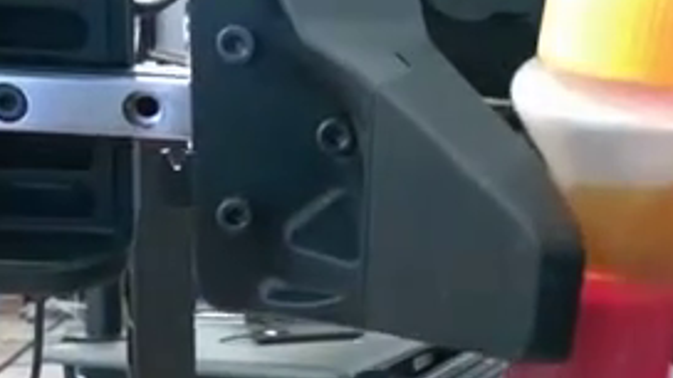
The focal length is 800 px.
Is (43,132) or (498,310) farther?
(43,132)

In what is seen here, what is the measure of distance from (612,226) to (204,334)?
106.8cm

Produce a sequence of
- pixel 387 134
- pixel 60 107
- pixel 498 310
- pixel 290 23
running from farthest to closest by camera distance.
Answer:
pixel 60 107 > pixel 290 23 > pixel 387 134 > pixel 498 310

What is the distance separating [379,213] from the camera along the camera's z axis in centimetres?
8.6

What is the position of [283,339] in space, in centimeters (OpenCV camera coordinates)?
(-6.7, 19.6, 103.6)

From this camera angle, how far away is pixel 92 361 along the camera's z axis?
105.1cm

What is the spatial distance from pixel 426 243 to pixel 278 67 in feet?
0.16

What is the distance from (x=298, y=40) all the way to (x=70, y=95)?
47 millimetres

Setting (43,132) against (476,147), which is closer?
(476,147)

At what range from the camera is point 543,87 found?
0.208 ft

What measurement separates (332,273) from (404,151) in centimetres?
3.3

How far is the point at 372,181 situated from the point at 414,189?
0.034 ft

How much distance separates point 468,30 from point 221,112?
0.172ft

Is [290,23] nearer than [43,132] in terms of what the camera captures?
Yes

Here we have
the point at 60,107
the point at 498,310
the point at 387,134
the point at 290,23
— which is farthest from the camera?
the point at 60,107

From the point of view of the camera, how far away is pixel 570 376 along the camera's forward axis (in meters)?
0.07

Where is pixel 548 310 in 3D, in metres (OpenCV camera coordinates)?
(0.016, 0.009, 0.060)

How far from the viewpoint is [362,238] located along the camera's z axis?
0.299 ft

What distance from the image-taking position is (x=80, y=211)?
14.6cm

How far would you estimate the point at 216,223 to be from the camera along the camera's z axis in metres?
0.12

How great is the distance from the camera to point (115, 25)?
139mm

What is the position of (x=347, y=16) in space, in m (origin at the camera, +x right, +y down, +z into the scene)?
(0.002, -0.022, 0.107)

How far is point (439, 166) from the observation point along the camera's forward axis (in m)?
0.07
